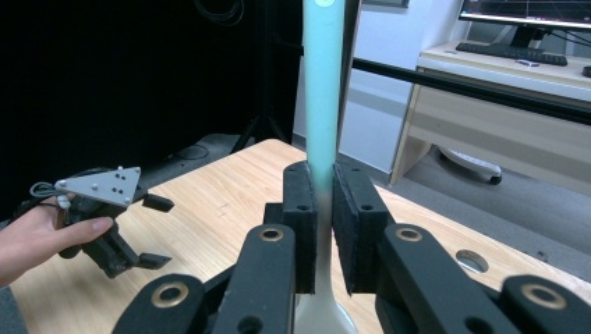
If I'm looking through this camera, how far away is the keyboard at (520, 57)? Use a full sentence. The depth of the keyboard at (520, 57) is 1.34m.
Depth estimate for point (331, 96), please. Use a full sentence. Point (331, 96) appears at a camera distance of 0.09m.
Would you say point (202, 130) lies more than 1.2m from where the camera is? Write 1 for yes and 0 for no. 1
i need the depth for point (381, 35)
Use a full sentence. The picture puts point (381, 35) at a depth of 1.45m.
